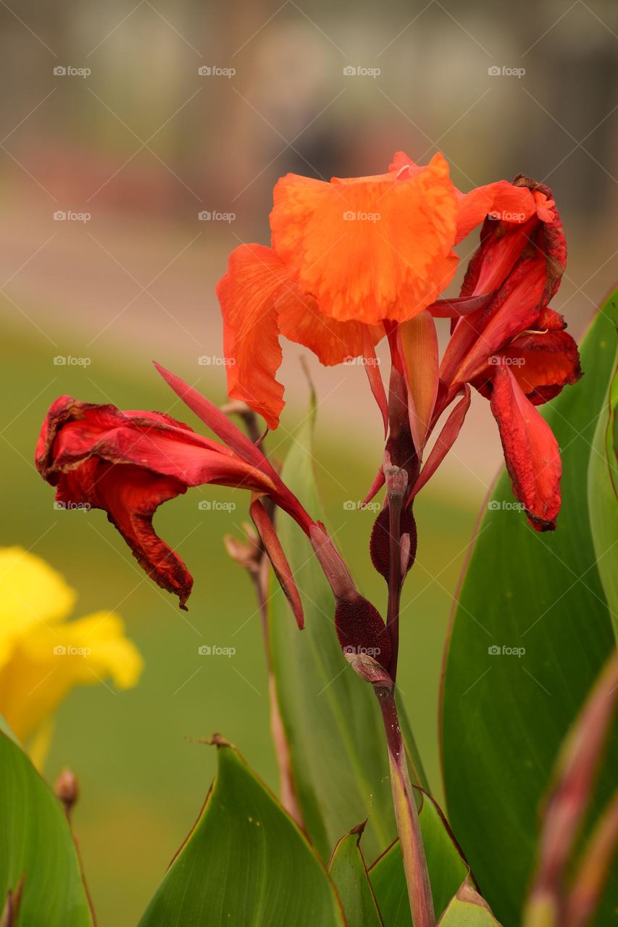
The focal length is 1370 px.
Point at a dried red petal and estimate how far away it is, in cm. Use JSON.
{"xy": [142, 474], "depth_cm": 28.2}
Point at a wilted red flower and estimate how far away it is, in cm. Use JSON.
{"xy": [518, 350], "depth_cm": 31.2}
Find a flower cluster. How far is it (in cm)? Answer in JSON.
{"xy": [344, 315], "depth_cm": 27.8}
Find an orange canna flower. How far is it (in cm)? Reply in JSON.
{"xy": [351, 269], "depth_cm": 27.7}
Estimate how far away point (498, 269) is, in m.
0.305
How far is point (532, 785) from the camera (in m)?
0.355
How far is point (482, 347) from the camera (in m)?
0.299
